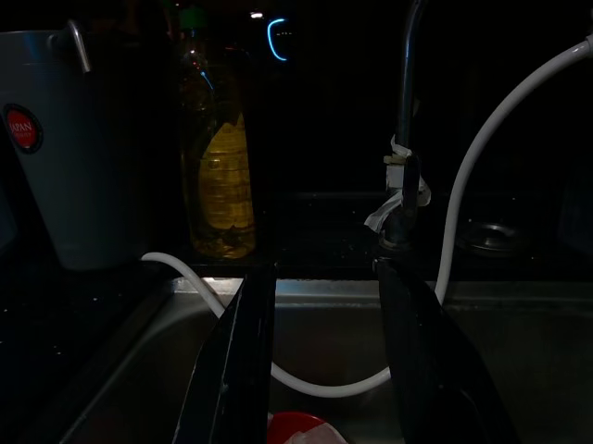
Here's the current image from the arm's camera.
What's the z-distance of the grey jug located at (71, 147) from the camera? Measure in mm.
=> 367 millimetres
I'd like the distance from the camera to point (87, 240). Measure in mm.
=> 401 millimetres
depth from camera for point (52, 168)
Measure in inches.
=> 14.7 inches
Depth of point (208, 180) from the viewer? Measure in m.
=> 0.429 metres
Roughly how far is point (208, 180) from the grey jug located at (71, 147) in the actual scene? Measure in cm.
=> 13.7 centimetres
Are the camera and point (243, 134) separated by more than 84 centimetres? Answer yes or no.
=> no
